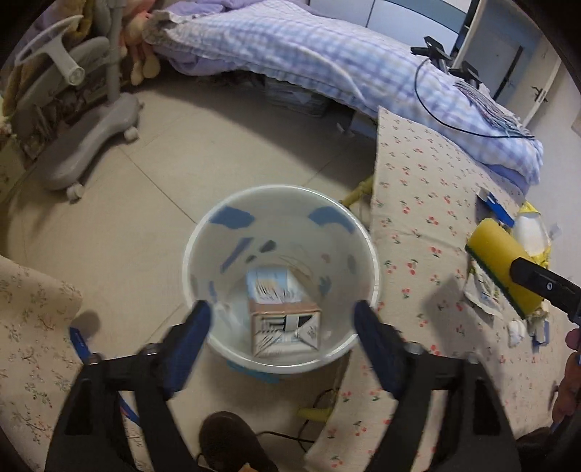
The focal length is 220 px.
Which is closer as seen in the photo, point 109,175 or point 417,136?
point 417,136

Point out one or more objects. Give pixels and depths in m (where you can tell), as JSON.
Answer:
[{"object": "sponge", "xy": [501, 269]}, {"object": "small printed carton", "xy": [283, 323]}, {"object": "dark shoe", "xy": [229, 443]}, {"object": "white bin", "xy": [189, 261], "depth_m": 0.187}, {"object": "blue checked quilt", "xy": [309, 47]}, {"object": "black cable", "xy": [437, 119]}]

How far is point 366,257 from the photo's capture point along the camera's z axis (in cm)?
20.8

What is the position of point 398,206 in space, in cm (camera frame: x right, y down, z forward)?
(13.7, -4.6, 24.1)

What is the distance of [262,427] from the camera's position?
352mm

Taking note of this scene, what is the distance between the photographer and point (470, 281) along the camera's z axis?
0.197m

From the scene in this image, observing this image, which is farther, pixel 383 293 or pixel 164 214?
pixel 164 214

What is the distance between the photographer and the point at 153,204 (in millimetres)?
552

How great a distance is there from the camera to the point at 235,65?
2.000ft

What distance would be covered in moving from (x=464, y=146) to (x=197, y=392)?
790 millimetres

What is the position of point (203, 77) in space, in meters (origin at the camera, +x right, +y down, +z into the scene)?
(-0.428, -0.892, 0.883)

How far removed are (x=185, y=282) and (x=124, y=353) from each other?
1.334 ft

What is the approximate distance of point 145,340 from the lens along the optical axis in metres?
0.398

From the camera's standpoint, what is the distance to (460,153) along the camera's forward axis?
1.100ft

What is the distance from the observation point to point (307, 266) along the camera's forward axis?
301 millimetres

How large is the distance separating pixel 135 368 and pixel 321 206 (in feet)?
0.720

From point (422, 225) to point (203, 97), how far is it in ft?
3.517

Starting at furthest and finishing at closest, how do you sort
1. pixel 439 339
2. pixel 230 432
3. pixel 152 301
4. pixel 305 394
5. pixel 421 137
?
pixel 152 301
pixel 305 394
pixel 421 137
pixel 230 432
pixel 439 339
